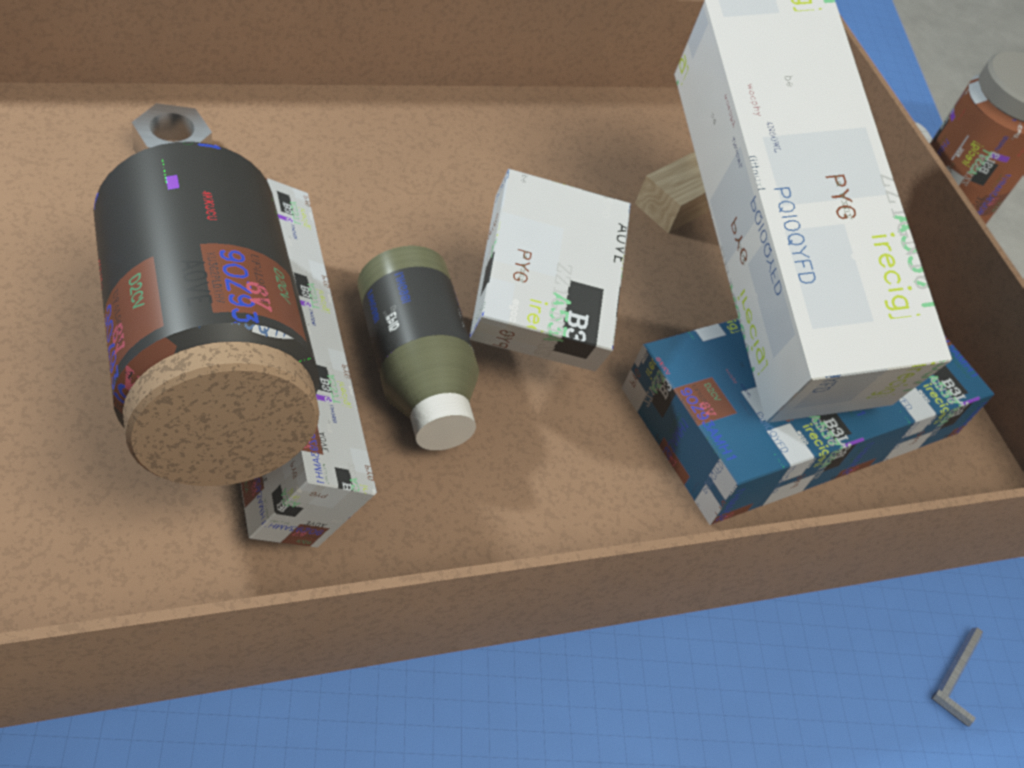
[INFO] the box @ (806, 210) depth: 54.7 cm
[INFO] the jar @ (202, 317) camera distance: 42.6 cm
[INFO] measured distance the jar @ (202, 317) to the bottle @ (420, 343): 14.2 cm
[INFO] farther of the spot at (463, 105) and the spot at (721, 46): The spot at (463, 105)
